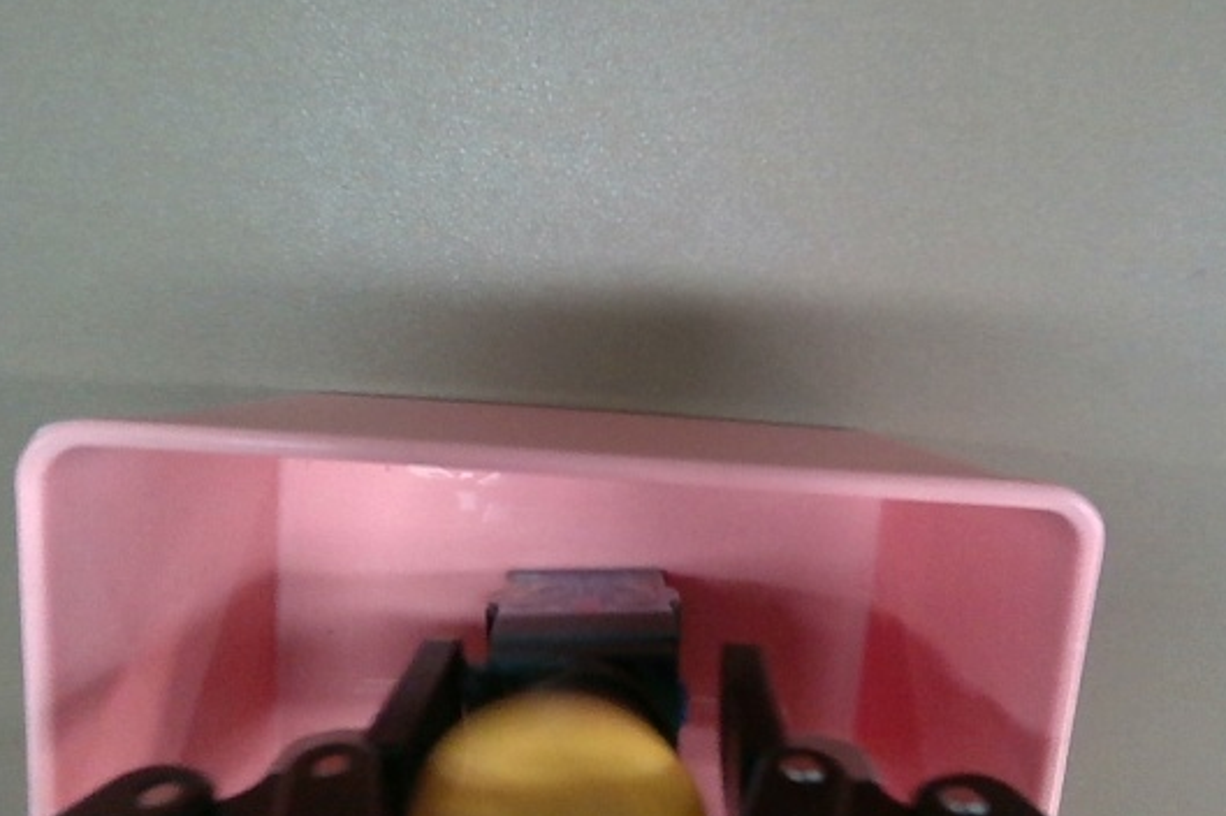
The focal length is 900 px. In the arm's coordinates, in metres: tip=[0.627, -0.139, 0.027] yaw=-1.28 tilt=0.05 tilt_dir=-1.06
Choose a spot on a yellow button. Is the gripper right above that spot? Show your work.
Yellow button: pixel (562, 796)
Spot straight below the gripper: (595, 696)
Gap right in the image ≈ -0.004 m
Gap up in the image ≈ 0.008 m, after correcting for the viewing angle (in raw pixels, the point is below the landing spot)
Image right, in the arm's axes = (cos(yaw), sin(yaw)) = (cos(-1.28), sin(-1.28)) = (0.287, -0.958)
Image up, in the arm's axes = (-sin(yaw), cos(yaw)) = (0.958, 0.287)
Move = gap right * image right + gap up * image up = -0.004 * (0.287, -0.958) + 0.008 * (0.958, 0.287) = (0.007, 0.006) m
Target = tip + move = (0.627, -0.139) + (0.007, 0.006) = (0.634, -0.133) m
Length of the move = sqrt(0.007^2 + 0.006^2) = 0.009 m
Lined up (within 0.02 m)? 0.009 < 0.02, so yes
